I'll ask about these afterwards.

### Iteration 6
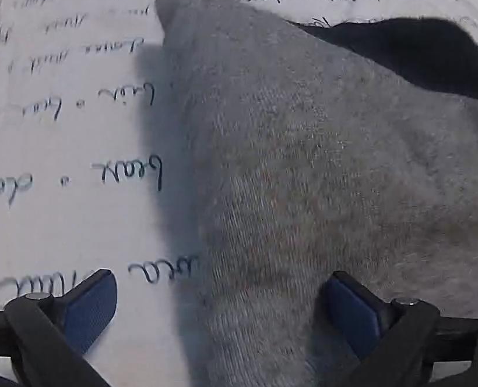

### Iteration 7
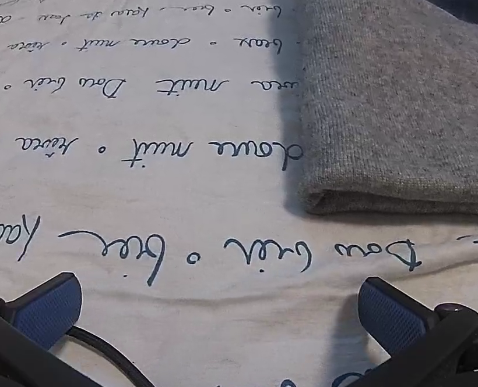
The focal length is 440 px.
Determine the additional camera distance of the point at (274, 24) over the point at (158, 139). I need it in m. 0.108
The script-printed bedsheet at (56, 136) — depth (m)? 0.231
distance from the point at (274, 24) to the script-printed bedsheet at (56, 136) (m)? 0.199
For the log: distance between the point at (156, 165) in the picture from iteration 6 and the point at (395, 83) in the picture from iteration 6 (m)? 0.131
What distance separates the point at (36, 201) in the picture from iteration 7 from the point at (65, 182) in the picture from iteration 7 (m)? 0.018
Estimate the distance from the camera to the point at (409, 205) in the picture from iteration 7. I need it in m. 0.180
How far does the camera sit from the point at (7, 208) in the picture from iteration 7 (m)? 0.191
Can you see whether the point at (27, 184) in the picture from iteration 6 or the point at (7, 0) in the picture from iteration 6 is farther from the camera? point at (7, 0) in the picture from iteration 6
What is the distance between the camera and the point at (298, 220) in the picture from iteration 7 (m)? 0.185
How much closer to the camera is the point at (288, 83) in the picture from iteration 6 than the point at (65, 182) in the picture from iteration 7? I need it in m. 0.030
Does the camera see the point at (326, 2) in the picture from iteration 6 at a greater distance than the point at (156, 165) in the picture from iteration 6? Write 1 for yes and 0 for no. 1
